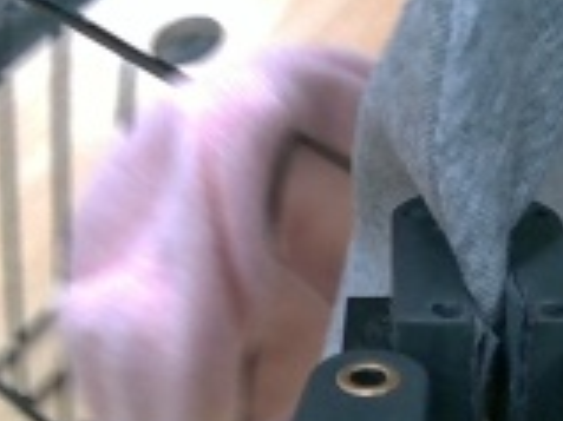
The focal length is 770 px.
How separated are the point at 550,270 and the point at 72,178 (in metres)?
0.404

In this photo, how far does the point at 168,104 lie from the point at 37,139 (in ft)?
0.975

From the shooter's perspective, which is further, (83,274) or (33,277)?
(33,277)

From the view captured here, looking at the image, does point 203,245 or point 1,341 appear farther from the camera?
point 1,341

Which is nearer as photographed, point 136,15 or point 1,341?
point 1,341

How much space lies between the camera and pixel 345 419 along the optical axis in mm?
66

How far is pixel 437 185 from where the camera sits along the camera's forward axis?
3.73 inches

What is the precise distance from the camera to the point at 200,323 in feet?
0.687

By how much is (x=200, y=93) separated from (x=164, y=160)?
2.1 centimetres

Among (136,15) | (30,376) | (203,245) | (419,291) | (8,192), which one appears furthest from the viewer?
(136,15)

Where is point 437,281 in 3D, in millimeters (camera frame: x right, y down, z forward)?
(19, 8, 89)

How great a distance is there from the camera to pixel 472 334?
82 millimetres

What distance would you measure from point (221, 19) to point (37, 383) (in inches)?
10.35

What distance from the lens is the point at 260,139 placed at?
8.11 inches

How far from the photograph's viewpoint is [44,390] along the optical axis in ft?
1.256

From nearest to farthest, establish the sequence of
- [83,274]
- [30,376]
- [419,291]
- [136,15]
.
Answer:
1. [419,291]
2. [83,274]
3. [30,376]
4. [136,15]

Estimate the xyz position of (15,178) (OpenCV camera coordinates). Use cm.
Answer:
(-15.1, -1.8, 47.0)

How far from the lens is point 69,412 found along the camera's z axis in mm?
374

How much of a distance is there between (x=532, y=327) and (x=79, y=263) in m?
0.177

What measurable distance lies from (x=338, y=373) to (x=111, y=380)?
16.4cm

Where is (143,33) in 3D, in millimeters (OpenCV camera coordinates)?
(-89, -118, 529)

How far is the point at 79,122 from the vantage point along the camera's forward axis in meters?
0.489

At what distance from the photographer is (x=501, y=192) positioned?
9.3cm
